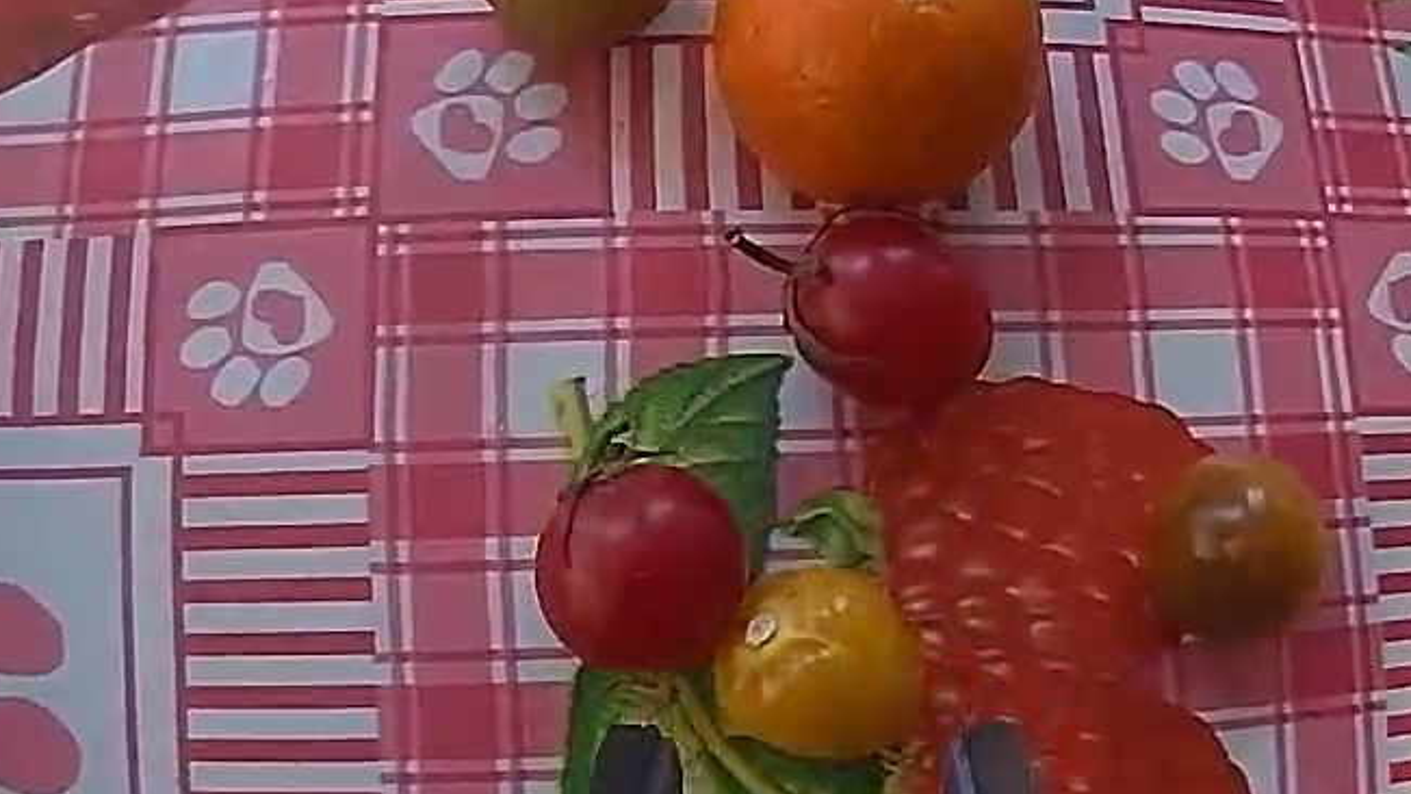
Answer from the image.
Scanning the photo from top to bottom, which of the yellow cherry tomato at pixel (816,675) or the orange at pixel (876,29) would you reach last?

the yellow cherry tomato

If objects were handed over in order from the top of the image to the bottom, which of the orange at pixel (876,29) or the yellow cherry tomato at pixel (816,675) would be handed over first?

the orange

